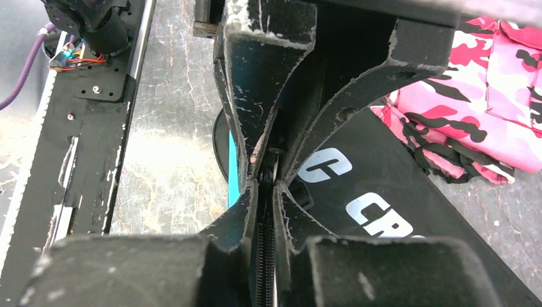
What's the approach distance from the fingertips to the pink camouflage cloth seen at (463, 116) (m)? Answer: 0.201 m.
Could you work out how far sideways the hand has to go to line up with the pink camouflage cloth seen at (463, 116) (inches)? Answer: Right: 10.7 in.
